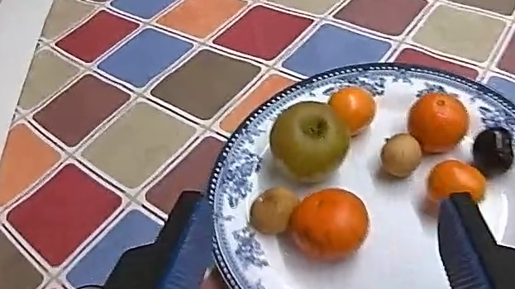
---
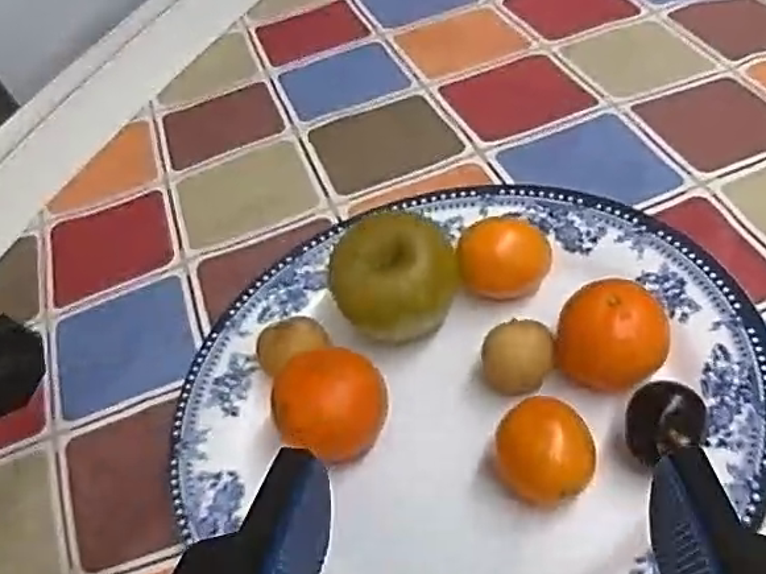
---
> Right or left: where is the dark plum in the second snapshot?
Right.
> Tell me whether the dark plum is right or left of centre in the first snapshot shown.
Right.
